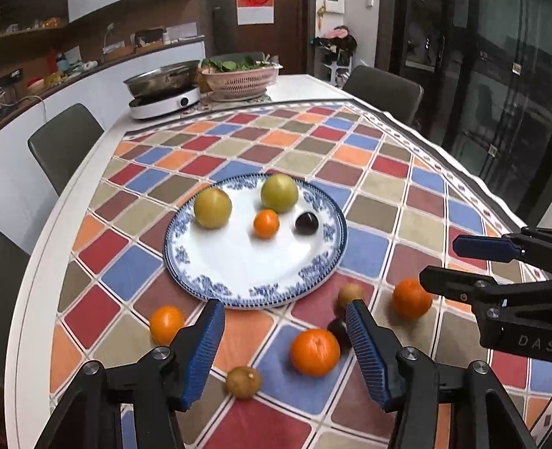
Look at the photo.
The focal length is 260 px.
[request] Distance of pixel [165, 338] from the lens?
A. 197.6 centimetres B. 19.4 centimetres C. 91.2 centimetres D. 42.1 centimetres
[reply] B
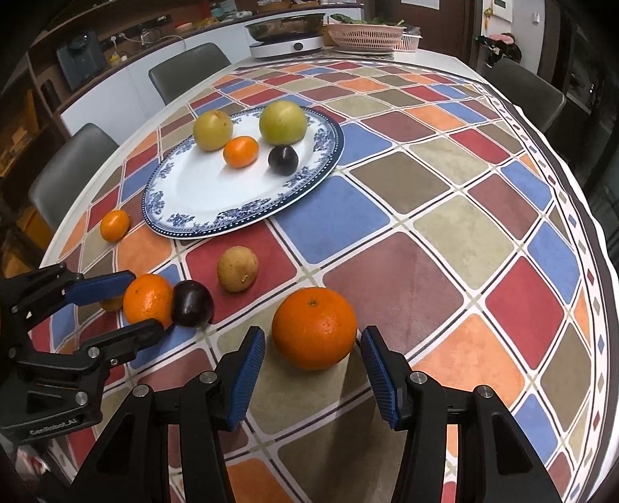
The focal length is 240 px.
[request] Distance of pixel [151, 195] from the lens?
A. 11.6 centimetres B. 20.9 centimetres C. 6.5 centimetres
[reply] B
